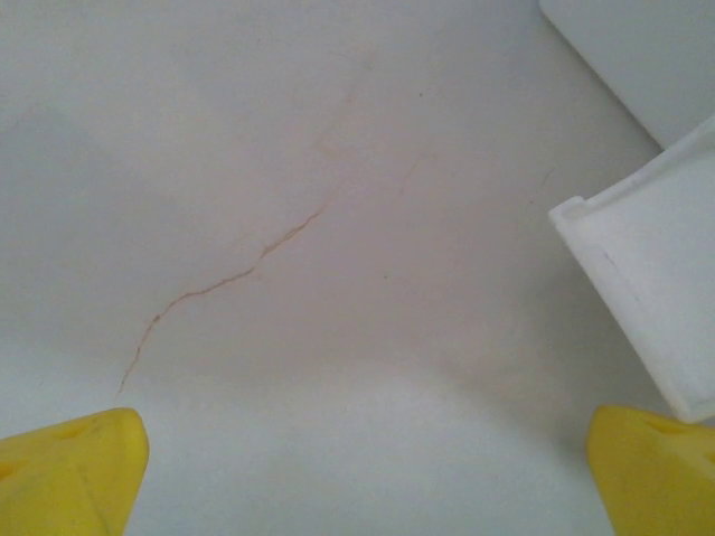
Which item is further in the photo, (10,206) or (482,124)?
(10,206)

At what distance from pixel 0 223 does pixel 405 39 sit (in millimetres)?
188

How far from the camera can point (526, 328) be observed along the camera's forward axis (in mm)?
122

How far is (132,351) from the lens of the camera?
14.9 cm

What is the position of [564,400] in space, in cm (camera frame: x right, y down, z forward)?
(5.4, 3.4, 11.3)

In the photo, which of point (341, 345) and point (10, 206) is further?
point (10, 206)

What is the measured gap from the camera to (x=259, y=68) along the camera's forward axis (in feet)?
0.61

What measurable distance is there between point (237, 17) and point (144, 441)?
18.8 centimetres

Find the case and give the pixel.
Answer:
(648, 290)

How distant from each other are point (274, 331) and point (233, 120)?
92 mm

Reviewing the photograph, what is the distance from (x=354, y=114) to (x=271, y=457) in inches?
4.74

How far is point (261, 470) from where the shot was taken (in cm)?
12.4

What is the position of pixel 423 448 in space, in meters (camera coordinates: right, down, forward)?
(0.018, 0.048, 0.117)

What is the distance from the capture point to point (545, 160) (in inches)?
5.50

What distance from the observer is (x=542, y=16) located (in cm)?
16.1

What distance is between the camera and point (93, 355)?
0.15m

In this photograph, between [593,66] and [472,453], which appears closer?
[472,453]

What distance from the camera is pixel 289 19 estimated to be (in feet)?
0.64
